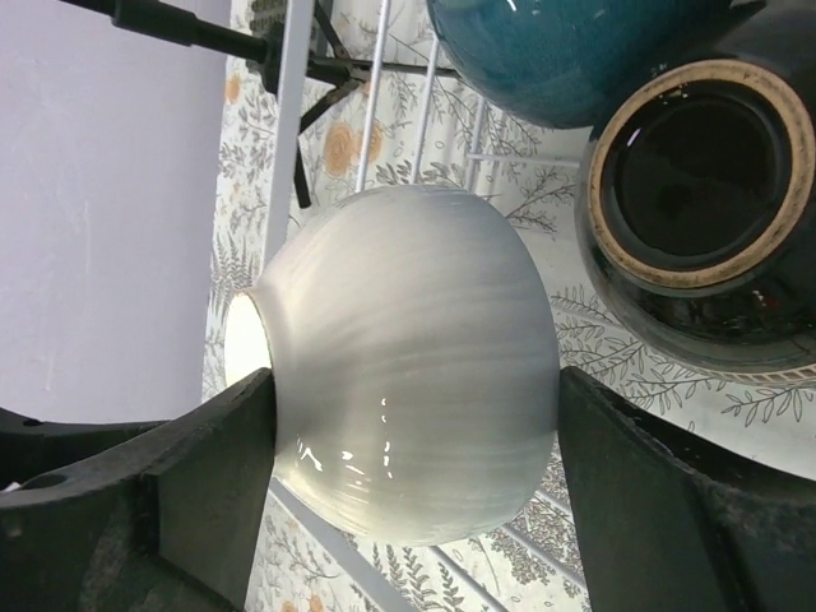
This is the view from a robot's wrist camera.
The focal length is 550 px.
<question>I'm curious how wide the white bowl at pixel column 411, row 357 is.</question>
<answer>~3.1 in</answer>
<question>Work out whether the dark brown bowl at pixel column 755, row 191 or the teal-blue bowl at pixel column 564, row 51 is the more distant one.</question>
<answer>the teal-blue bowl</answer>
